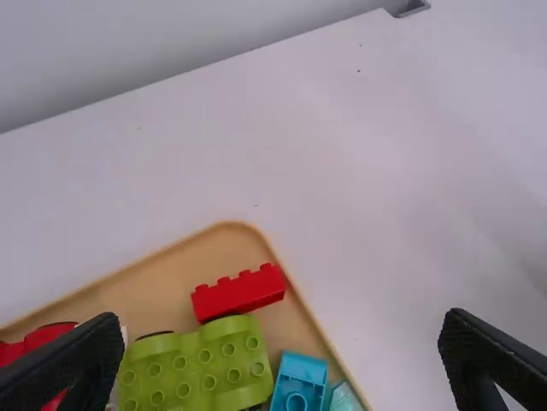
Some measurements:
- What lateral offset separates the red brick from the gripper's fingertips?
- Close to 0.029 metres to the left.
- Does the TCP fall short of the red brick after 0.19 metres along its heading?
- No
